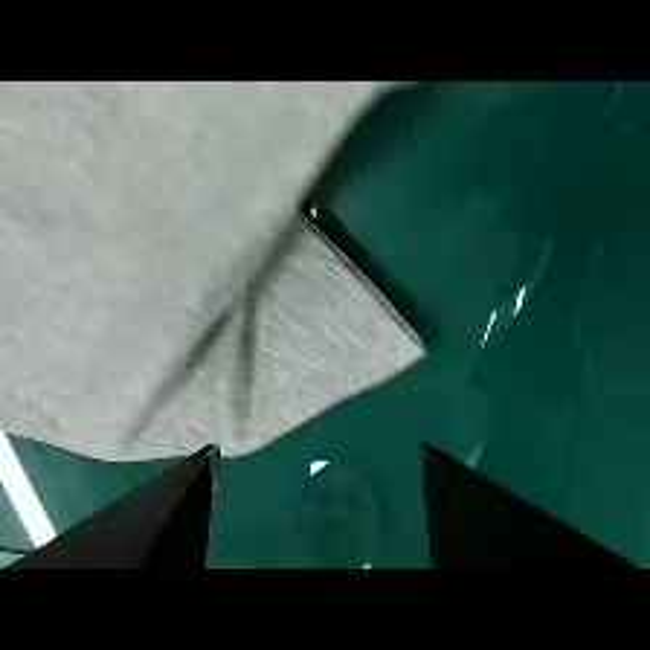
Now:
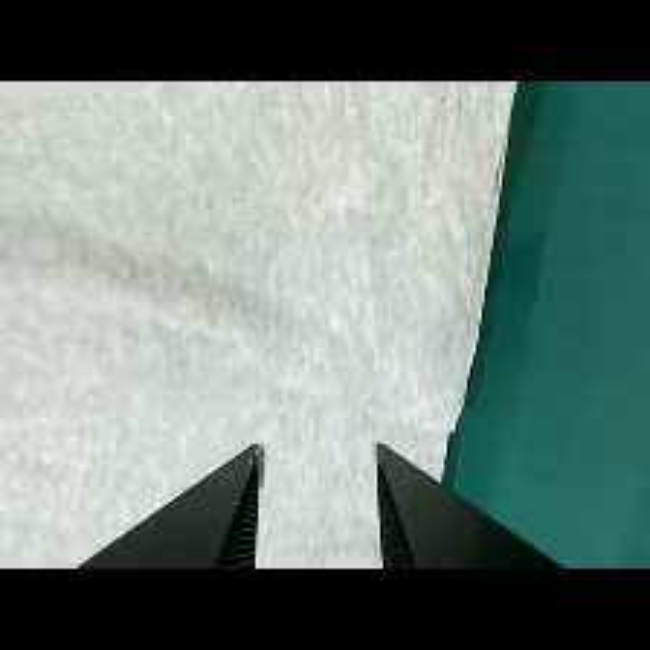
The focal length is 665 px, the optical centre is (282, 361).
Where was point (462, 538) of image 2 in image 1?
on the gripper
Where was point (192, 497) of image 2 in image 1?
on the gripper
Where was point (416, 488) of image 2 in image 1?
on the gripper
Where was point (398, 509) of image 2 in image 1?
on the gripper
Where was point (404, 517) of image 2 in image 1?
on the gripper
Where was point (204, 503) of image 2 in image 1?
on the gripper
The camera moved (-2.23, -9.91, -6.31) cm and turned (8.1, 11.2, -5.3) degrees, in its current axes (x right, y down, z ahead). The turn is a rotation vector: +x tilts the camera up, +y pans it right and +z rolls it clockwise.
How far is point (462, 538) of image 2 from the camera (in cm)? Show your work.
Match in image 1: it moves with the camera, so can't triangulate
Depth by eye ≈ 11.2 cm
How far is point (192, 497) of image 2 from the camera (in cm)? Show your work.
Match in image 1: it moves with the camera, so can't triangulate
Depth by eye ≈ 13.3 cm
